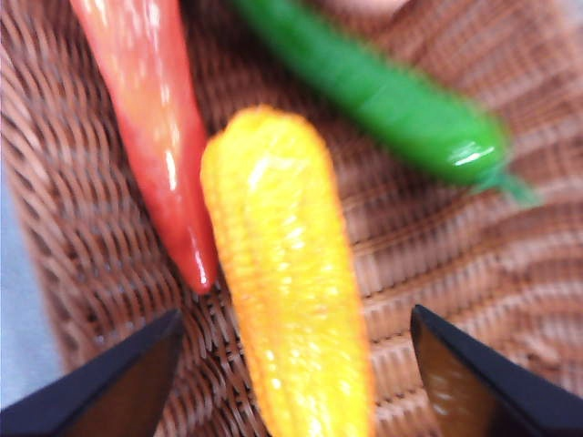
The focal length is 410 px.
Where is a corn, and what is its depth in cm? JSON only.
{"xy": [287, 282], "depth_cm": 13.8}
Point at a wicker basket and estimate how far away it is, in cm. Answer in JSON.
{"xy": [437, 272], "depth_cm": 18.6}
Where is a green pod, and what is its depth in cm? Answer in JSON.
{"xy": [393, 100], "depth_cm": 16.6}
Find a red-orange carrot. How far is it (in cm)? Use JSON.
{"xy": [154, 118], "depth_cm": 15.8}
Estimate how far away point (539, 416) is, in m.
0.07
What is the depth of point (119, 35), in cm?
15.0
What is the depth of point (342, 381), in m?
0.14
